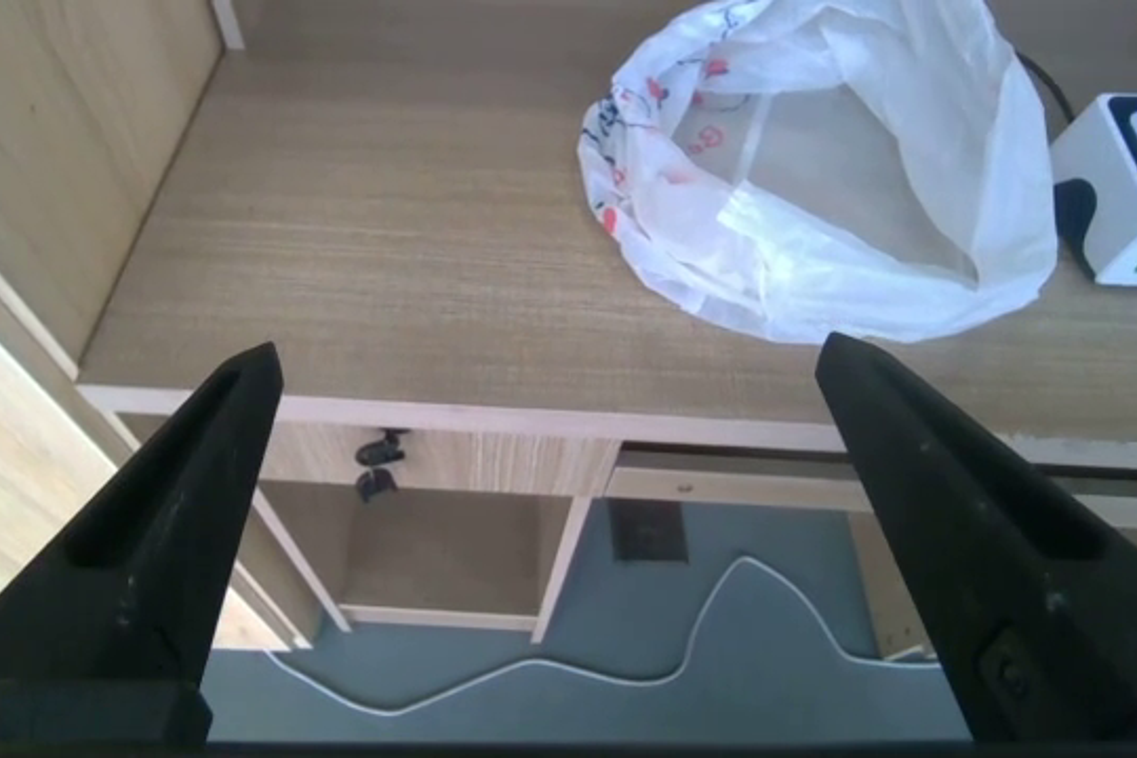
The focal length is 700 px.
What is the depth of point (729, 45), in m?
0.52
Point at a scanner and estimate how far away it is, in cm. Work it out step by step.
Location: (1112, 190)
Edges: (1103, 93), (1103, 285)
Size in pixels = 285 - 93 = 192 px
Actual size ~ 12.4 cm
Distance = focal length * actual size / size in pixels = 700 * 12.4 / 192 = 45.2 cm
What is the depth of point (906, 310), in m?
0.34
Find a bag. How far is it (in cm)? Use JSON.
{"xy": [820, 180], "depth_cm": 48.8}
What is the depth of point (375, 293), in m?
0.42
